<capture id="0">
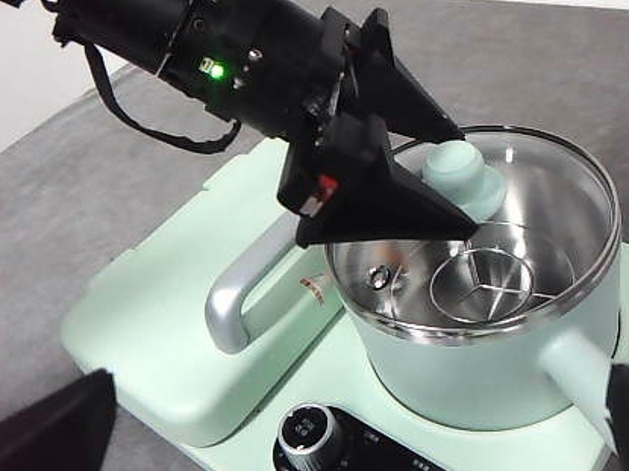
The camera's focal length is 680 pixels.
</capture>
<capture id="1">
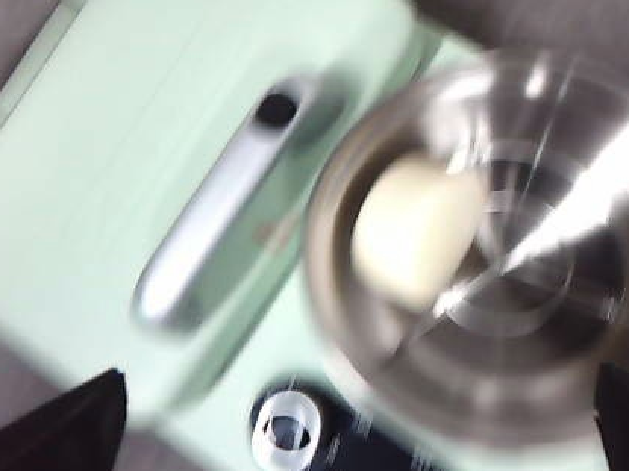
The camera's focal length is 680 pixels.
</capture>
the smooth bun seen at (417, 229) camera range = 25.5 centimetres.
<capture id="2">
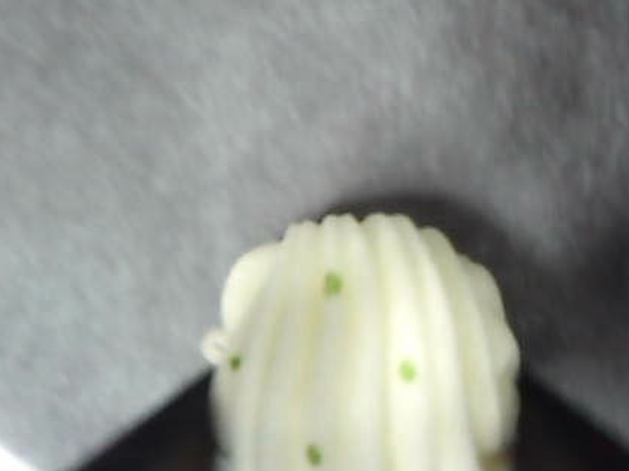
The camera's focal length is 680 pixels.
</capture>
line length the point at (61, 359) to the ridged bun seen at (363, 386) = 7.3 centimetres.
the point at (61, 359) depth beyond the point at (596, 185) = 2.7 centimetres.
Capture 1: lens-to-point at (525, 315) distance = 27.5 centimetres.
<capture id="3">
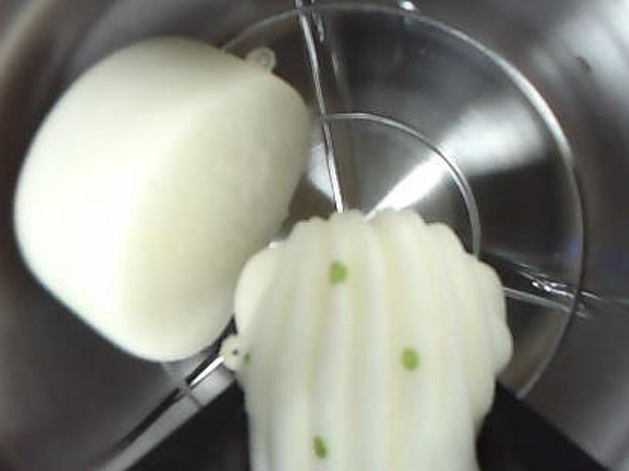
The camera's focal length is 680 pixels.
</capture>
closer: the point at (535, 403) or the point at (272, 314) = The point at (272, 314).
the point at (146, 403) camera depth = 14.9 centimetres.
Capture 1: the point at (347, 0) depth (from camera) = 31.7 centimetres.
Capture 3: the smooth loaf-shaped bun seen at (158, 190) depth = 11.2 centimetres.
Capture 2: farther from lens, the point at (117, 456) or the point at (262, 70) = The point at (262, 70).
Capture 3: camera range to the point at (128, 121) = 11.3 centimetres.
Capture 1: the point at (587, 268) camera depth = 27.2 centimetres.
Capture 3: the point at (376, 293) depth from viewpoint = 10.2 centimetres.
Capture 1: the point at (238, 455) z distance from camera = 34.3 centimetres.
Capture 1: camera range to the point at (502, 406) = 25.4 centimetres.
